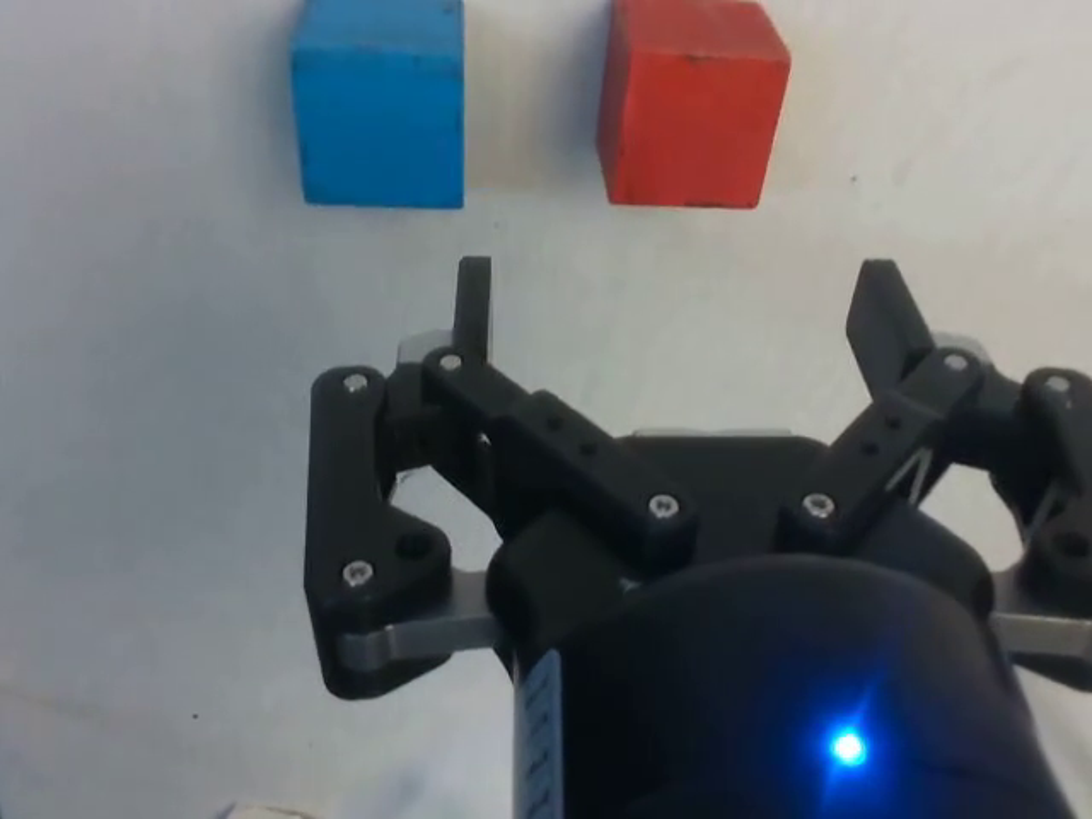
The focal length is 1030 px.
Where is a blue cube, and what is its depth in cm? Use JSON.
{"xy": [379, 101], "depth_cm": 30.4}
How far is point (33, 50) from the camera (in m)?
0.338
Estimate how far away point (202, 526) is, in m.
0.478
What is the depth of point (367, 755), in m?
0.599
